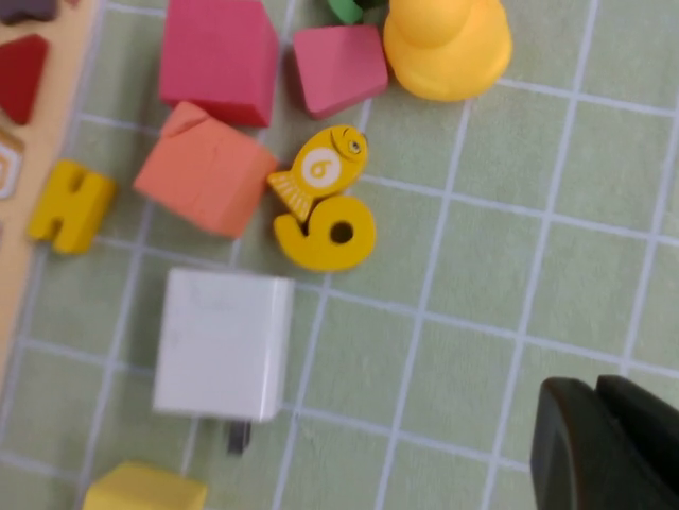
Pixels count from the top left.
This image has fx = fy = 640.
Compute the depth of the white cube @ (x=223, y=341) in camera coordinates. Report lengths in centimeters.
roughly 24.0 centimetres
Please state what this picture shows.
The picture shows colourful blocks and small toys, including a yellow fish and a yellow number piece, on a green surface marked with a pale grid.
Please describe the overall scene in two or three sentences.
Several toy blocks in pink, orange, white and yellow lie on a green surface with pale grid lines, together with a yellow fish and other small yellow toys. Part of a light wooden board holding coloured pieces is visible on the left. Dark gripper fingers appear in the lower right corner, and much of the right side of the surface is clear.
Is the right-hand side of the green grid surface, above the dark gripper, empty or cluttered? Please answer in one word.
Empty
